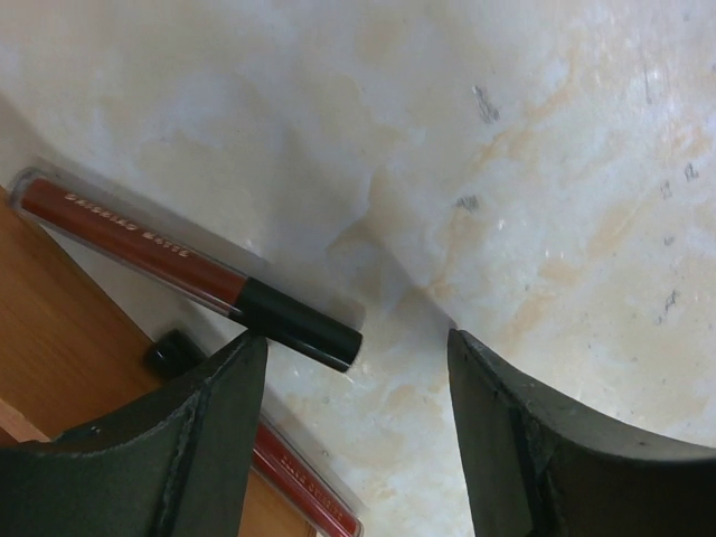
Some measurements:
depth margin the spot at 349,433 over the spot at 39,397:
55 mm.
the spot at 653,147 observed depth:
124 mm.
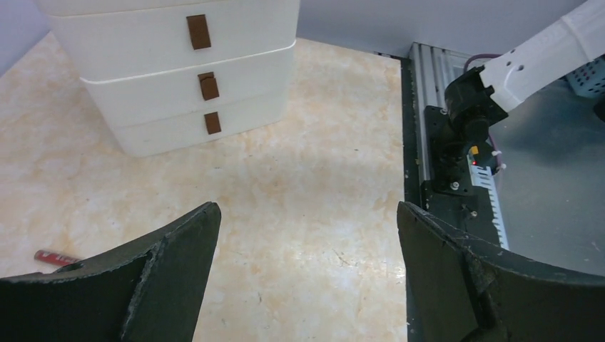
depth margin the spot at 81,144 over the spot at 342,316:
77 mm.
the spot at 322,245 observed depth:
439 mm.
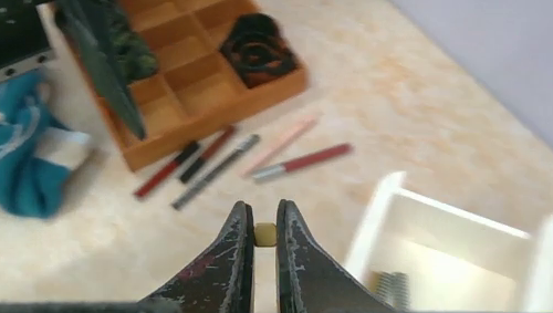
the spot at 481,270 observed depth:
379 mm.
